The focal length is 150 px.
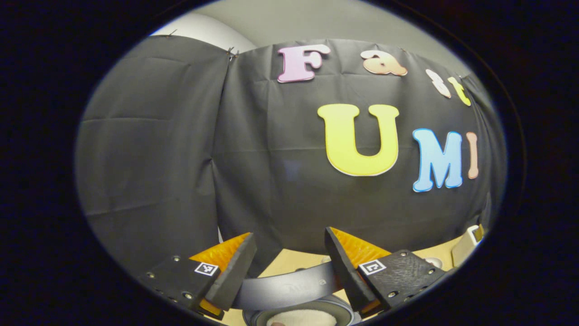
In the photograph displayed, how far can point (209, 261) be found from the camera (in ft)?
0.25

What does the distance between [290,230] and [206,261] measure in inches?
25.19

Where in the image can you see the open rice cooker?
(300, 312)

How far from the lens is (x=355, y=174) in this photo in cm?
55.8

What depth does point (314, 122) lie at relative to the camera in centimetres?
62.0

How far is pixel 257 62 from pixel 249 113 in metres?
0.46

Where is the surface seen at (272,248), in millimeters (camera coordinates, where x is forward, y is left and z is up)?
(679, 102, -528)

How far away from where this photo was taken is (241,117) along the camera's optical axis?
68.7cm

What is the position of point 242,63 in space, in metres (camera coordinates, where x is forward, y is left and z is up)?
(0.744, 0.345, 0.829)

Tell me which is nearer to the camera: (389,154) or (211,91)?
(389,154)

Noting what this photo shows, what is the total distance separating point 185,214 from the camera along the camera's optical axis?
49.9 cm

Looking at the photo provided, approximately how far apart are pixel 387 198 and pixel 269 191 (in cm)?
54.4

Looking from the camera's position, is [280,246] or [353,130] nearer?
[353,130]

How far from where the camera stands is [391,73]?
17.38 inches

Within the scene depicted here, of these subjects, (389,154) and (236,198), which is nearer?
(389,154)

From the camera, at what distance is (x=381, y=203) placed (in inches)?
20.70

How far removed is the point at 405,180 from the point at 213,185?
37.09 inches

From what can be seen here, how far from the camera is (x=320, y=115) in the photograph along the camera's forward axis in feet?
2.00
